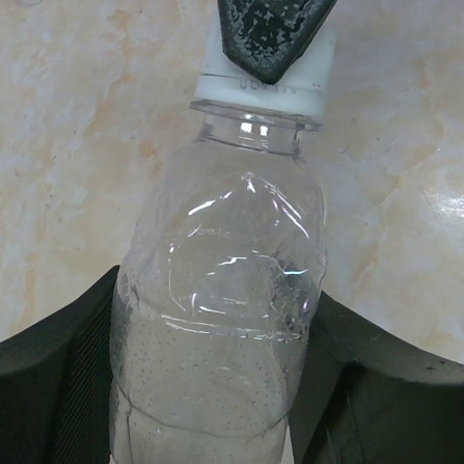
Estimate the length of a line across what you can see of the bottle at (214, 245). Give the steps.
Actual span ≈ 4.2 cm
Edges: (132, 242), (325, 250)
Span in pixels = √((325 - 132)² + (250 - 242)²) = 193 px
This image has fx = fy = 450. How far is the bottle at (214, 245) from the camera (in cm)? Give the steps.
Distance = focal length · actual span / span in pixels = 450 · 4.2 / 193 = 9.8 cm
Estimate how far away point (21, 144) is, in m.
0.32
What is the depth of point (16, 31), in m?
0.36
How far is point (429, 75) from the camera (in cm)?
23.2
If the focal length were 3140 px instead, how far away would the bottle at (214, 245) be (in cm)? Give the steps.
Distance = focal length · actual span / span in pixels = 3140 · 4.2 / 193 = 68.3 cm
